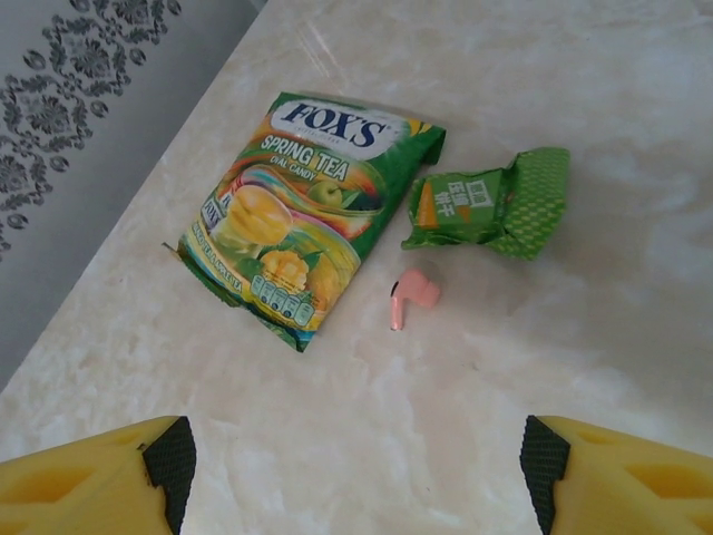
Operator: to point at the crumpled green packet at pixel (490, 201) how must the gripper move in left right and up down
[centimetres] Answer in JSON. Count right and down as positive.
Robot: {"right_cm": 6.3, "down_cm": -1.3}
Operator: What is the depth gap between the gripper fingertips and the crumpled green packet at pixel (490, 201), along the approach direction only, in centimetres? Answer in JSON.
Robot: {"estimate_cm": 13.1}
